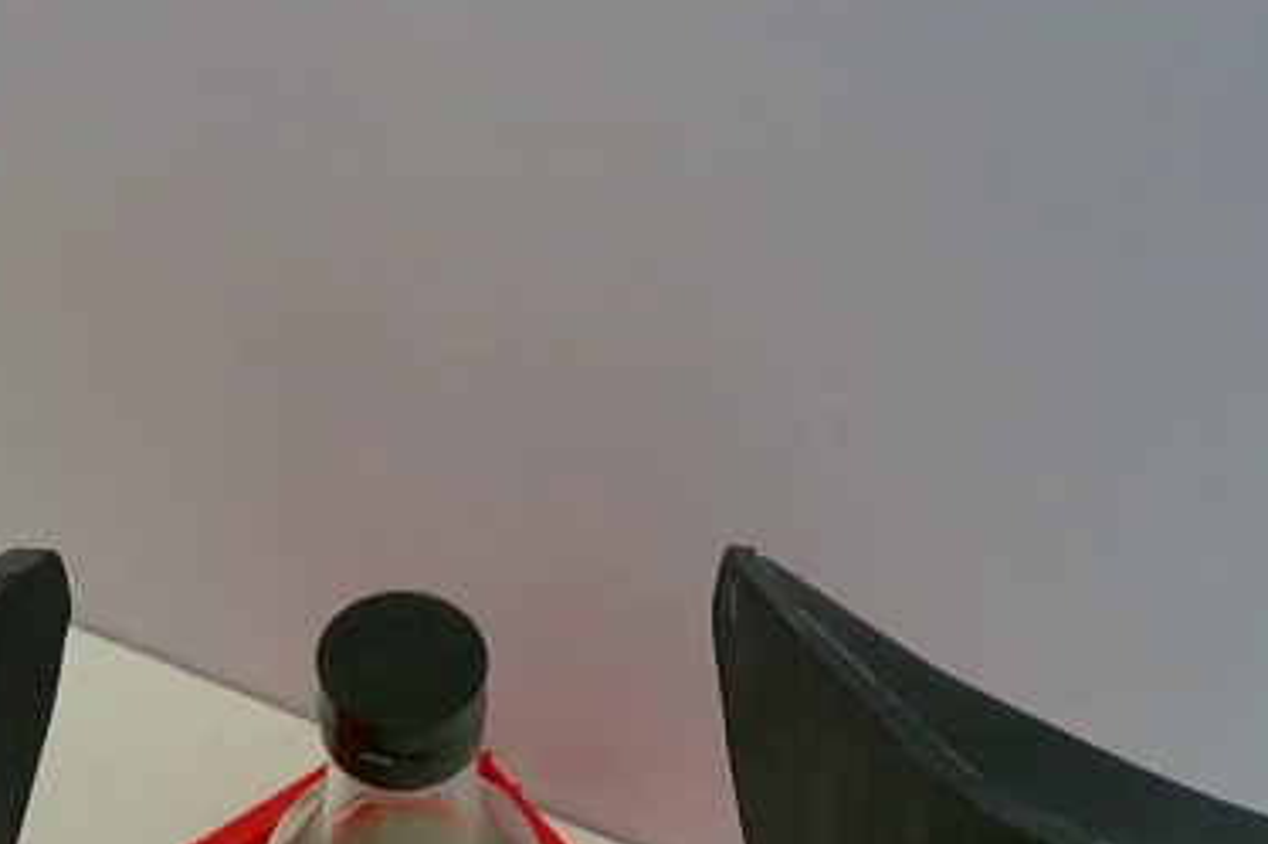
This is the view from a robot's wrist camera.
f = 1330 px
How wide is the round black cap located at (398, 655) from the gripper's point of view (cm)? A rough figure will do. 3 centimetres
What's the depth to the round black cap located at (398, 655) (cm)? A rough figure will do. 26 centimetres
